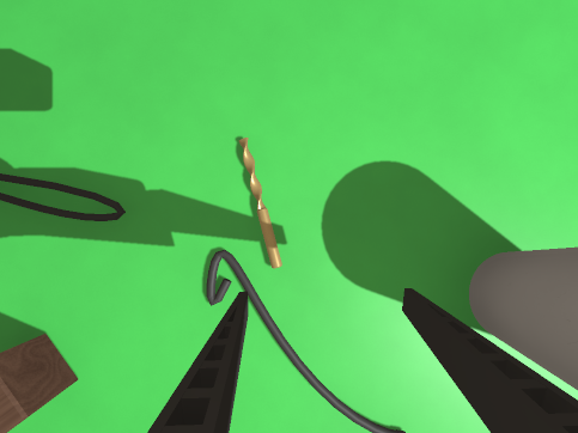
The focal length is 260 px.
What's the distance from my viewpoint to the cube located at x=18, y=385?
It's roughly 12.8 centimetres from the lens.
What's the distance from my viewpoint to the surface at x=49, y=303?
It's roughly 16.0 centimetres from the lens.
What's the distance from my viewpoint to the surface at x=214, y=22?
It's roughly 17.8 centimetres from the lens.
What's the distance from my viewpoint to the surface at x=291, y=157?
It's roughly 17.4 centimetres from the lens.
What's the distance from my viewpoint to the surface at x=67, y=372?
It's roughly 15.3 centimetres from the lens.
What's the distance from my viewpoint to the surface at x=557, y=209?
It's roughly 18.1 centimetres from the lens.
